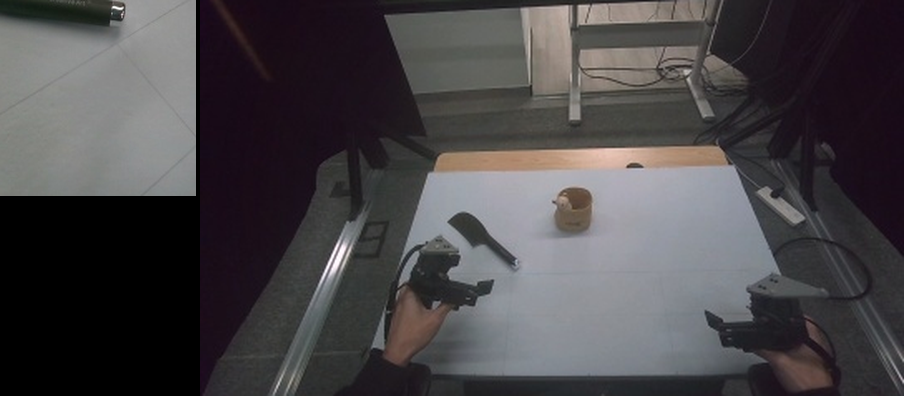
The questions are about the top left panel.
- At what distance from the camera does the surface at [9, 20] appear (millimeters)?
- Around 201 millimeters.
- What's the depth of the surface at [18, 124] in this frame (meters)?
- Estimated at 0.176 meters.
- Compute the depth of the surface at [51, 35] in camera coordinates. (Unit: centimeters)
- It's 20.0 centimeters away.
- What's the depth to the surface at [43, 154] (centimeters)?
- The depth is 17.1 centimeters.
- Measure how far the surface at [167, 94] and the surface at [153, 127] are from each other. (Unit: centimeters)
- Approximately 2.7 centimeters.
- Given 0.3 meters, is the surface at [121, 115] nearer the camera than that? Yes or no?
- Yes.
